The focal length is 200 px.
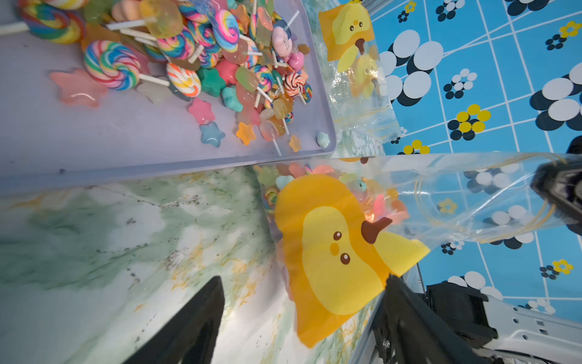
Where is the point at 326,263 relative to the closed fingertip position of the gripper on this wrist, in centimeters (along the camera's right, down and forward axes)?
(1.9, 1.3, 5.5)

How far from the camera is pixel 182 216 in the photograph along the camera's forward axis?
0.500ft

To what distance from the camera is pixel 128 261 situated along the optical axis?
12.4cm

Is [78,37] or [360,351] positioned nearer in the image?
[78,37]

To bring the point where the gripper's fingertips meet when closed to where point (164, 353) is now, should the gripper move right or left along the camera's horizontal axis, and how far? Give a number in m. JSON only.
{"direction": "left", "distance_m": 0.043}

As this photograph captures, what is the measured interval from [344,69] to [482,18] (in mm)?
496

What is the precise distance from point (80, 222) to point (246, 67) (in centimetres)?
17.0

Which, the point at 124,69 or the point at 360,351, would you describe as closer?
the point at 124,69

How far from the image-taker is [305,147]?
0.301m

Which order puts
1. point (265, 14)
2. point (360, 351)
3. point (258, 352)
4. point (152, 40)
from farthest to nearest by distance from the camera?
point (360, 351)
point (265, 14)
point (258, 352)
point (152, 40)

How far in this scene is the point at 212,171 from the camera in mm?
179

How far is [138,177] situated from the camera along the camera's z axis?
12.5 centimetres

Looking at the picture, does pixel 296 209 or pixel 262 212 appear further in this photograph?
pixel 262 212

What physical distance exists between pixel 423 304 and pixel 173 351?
0.087 meters

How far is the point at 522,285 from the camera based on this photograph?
0.549m

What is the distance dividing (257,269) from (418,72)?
72.9 cm

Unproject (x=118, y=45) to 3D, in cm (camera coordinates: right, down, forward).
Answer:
(-11.4, -7.4, 12.7)

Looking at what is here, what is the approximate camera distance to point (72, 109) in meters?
0.116

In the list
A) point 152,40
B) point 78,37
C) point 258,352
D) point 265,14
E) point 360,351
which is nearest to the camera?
point 78,37

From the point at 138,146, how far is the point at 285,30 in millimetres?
185

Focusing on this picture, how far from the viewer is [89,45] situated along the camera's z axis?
0.393 feet

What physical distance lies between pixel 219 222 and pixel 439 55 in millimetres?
756

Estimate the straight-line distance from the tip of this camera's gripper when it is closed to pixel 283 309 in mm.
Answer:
141

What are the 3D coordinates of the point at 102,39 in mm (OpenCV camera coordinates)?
(-121, -75, 124)

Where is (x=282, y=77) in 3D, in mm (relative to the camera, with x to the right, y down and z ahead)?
(-23, -108, 250)

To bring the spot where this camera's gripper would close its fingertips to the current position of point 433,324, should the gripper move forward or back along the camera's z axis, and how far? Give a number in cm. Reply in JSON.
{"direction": "back", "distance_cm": 3.2}

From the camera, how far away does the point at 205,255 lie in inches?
6.28
